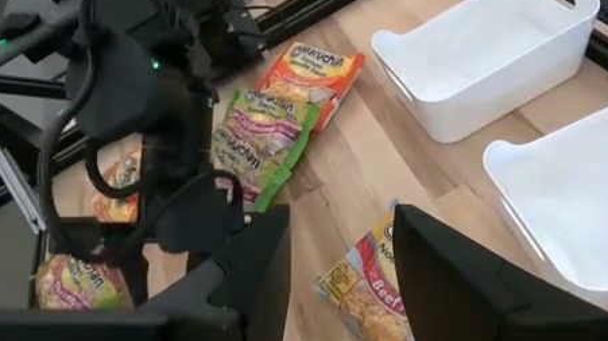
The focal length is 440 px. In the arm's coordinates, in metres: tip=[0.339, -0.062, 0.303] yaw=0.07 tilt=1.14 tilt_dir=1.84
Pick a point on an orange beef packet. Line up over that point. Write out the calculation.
Orange beef packet: pixel (372, 307)
Spot straight below the gripper: below the picture
Gap right in the picture: about -0.059 m
Gap up in the picture: about 0.087 m
Picture right, in the arm's axes = (cos(yaw), sin(yaw)) = (cos(0.07), sin(0.07)) = (0.998, 0.070)
Picture up, in the arm's axes = (-sin(yaw), cos(yaw)) = (-0.070, 0.998)
Move = gap right * picture right + gap up * picture up = -0.059 * (0.998, 0.070) + 0.087 * (-0.070, 0.998) = (-0.065, 0.083) m
New position = tip + move = (0.339, -0.062) + (-0.065, 0.083) = (0.274, 0.021) m
Distance to move = sqrt((-0.065)^2 + 0.083^2) = 0.105 m
Already lined up (within 0.02 m)? 0.105 >= 0.02, so no
